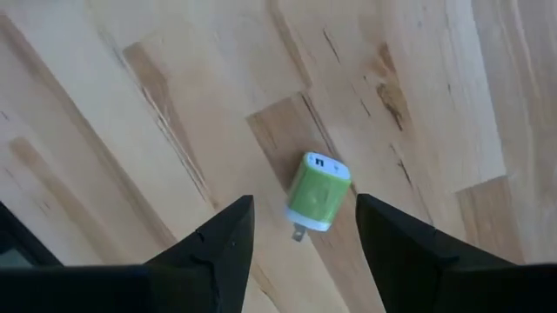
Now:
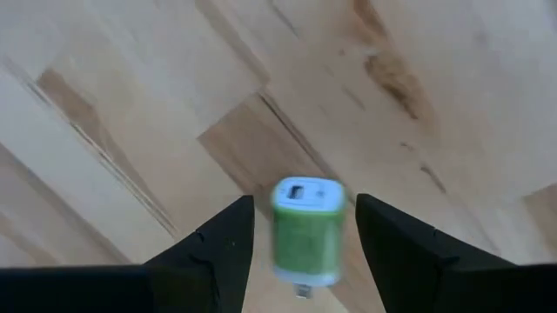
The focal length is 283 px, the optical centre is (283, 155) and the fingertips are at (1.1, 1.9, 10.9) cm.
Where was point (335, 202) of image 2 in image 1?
[346, 174]
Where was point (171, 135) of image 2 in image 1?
[225, 111]
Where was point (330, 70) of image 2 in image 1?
[354, 88]
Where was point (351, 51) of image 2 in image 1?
[370, 78]
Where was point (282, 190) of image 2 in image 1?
[310, 158]
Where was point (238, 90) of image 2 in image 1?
[286, 88]
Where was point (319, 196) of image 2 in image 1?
[335, 169]
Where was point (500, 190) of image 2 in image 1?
[443, 186]
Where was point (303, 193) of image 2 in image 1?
[323, 164]
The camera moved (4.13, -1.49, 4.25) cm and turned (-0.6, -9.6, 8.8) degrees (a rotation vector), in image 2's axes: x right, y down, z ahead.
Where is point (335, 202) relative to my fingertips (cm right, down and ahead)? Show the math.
Match in image 1: (346, 174)
Lens distortion: small
Without the rotation = (346, 174) rotated by (0.6, 9.6, -8.8) degrees = (400, 158)
Disparity in x = 400 - 335 = 65 px
Pixels from centre = 400 - 283 = 117 px
Depth = (focal length * move right - pixels from centre * move ahead) / disparity = (283 * 4.13 - 117 * 4.25) / 65 = (1168.79 - 497.25) / 65 = 671.54 / 65 = 10.3 cm
Right of the camera = (x - centre x) * depth / focal length = (335 - 283) * 10.3 / 283 = 1.9 cm
Down from the camera = (y - centre y) * depth / focal length = (202 - 155) * 10.3 / 283 = 1.7 cm
From the fingertips = (right, down, depth) - fingertips = (1.9, 1.7, 10.3) - (1.1, 1.9, 10.9) = (0.8, -0.2, -0.6) cm
Is that point where the fingertips would close? yes
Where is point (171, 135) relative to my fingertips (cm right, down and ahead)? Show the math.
Match in image 1: (225, 111)
Lens distortion: small
Without the rotation = (225, 111) rotated by (0.6, 9.6, -8.8) degrees = (267, 115)
Disparity in x = 267 - 171 = 96 px
Pixels from centre = 267 - 283 = -16 px
Depth = (focal length * move right - pixels from centre * move ahead) / disparity = (283 * 4.13 - (-16) * 4.25) / 96 = (1168.79 - (-68)) / 96 = 1236.79 / 96 = 12.9 cm
Right of the camera = (x - centre x) * depth / focal length = (171 - 283) * 12.9 / 283 = -5.1 cm
Down from the camera = (y - centre y) * depth / focal length = (135 - 155) * 12.9 / 283 = -0.9 cm
From the fingertips = (right, down, depth) - fingertips = (-5.1, -0.9, 12.9) - (1.1, 1.9, 10.9) = (-6.2, -2.8, 2.0) cm
Is that point where the fingertips would close? no
